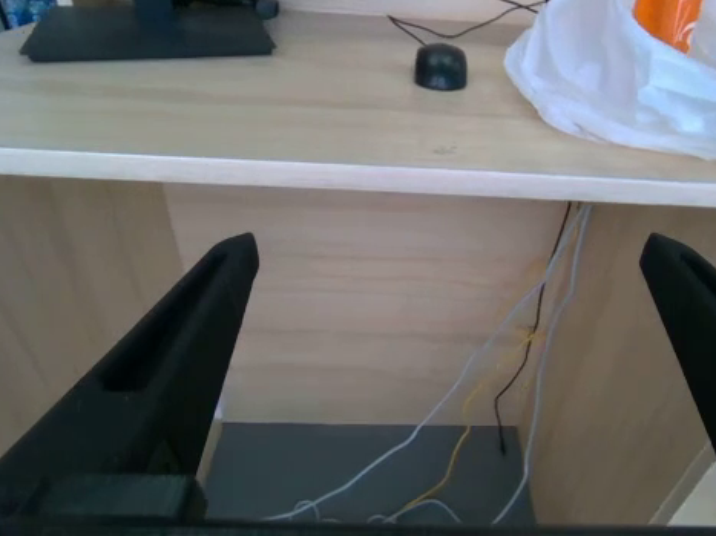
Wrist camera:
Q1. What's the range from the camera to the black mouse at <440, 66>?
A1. 46.9cm.

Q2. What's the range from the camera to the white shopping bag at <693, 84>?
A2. 30.2cm.

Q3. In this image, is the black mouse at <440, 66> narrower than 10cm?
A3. Yes.

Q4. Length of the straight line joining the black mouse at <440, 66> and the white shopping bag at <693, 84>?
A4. 23.5cm.

